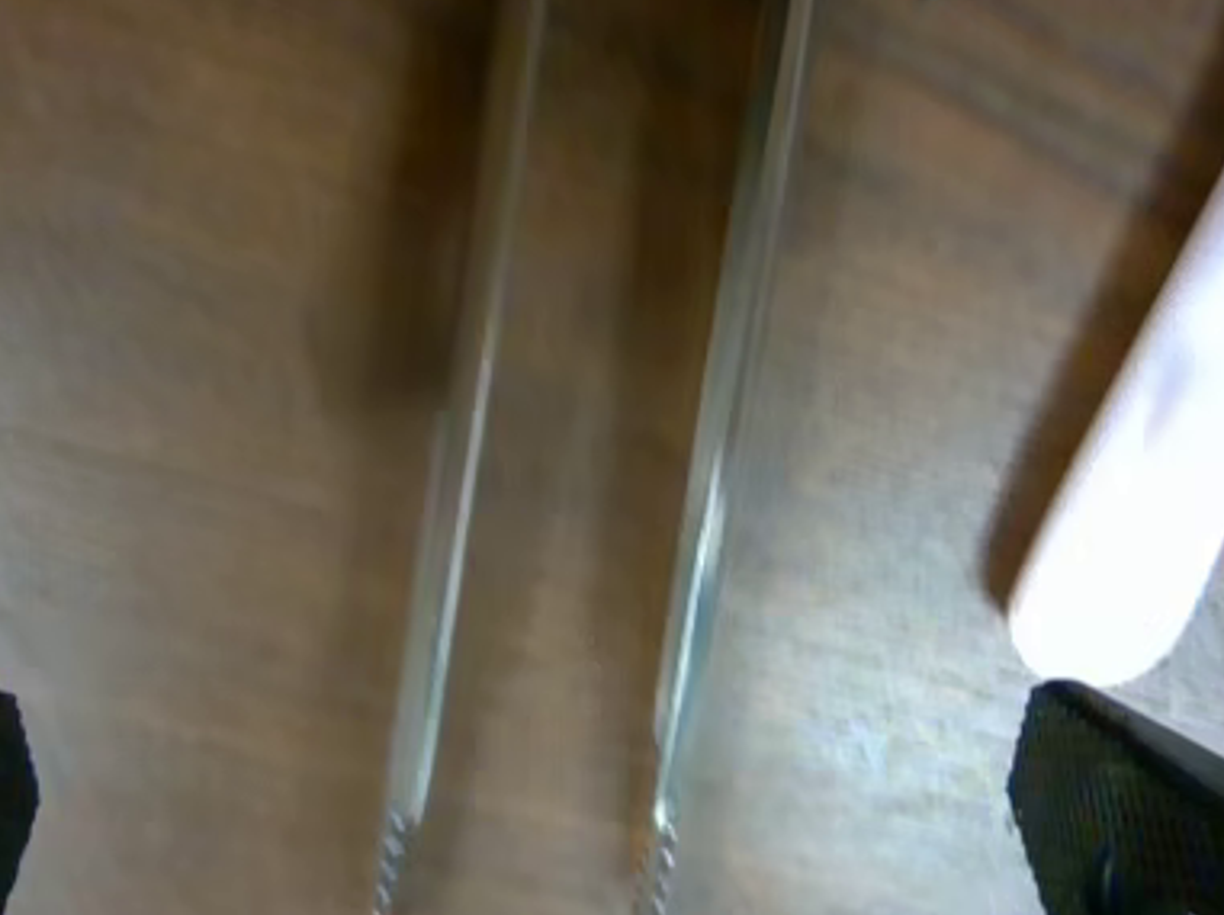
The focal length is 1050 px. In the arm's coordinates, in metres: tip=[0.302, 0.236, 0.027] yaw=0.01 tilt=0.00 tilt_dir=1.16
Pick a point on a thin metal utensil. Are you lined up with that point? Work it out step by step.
Thin metal utensil: at (473, 313)
Going straight down, the gripper lands at: (523, 512)
Gap right in the image ≈ -0.006 m
Gap up in the image ≈ 0.027 m
Image right, in the arm's axes = (cos(yaw), sin(yaw)) = (cos(0.01), sin(0.01)) = (1.000, 0.010)
Image up, in the arm's axes = (-sin(yaw), cos(yaw)) = (-0.010, 1.000)
Move = gap right * image right + gap up * image up = -0.006 * (1.000, 0.010) + 0.027 * (-0.010, 1.000) = (-0.006, 0.027) m
Target = tip + move = (0.302, 0.236) + (-0.006, 0.027) = (0.296, 0.263) m
Length of the move = sqrt((-0.006)^2 + 0.027^2) = 0.028 m
Lined up (within 0.02 m)? 0.028 >= 0.02, so no
